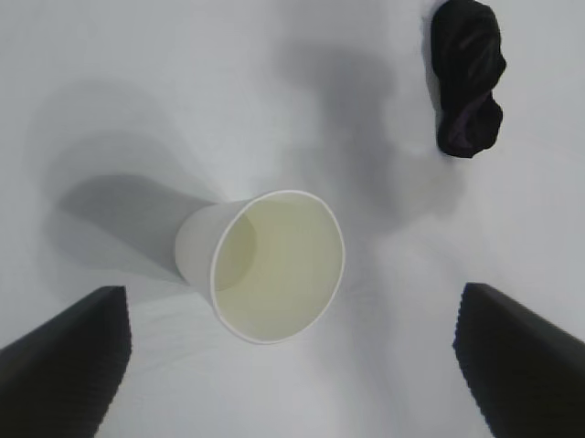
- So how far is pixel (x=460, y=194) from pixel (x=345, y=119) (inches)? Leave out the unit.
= 5.2
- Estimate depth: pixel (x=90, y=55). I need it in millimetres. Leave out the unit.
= 238
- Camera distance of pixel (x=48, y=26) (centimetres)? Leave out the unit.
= 22.8
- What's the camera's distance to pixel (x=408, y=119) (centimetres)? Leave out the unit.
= 36.3
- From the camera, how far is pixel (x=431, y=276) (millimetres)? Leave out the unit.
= 383
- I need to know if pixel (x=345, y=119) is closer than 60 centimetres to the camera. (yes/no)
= yes
